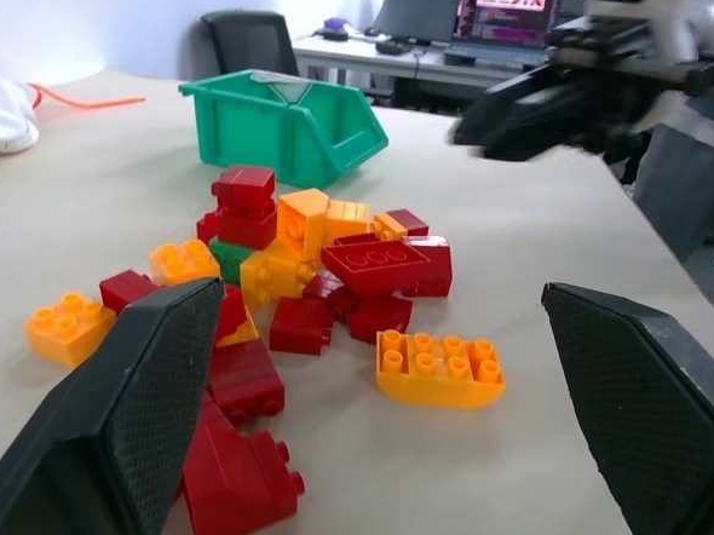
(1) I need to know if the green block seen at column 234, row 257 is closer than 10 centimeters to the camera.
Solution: no
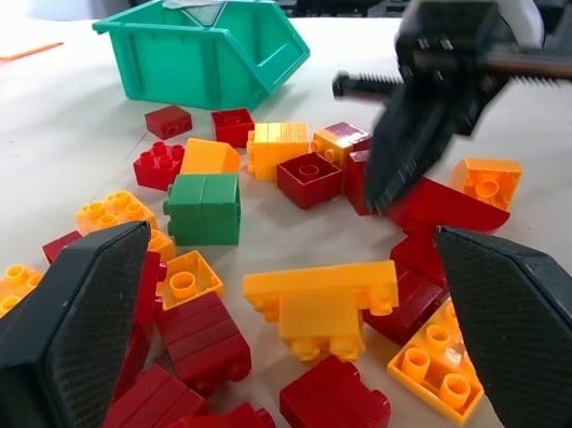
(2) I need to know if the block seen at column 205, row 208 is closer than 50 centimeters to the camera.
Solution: yes
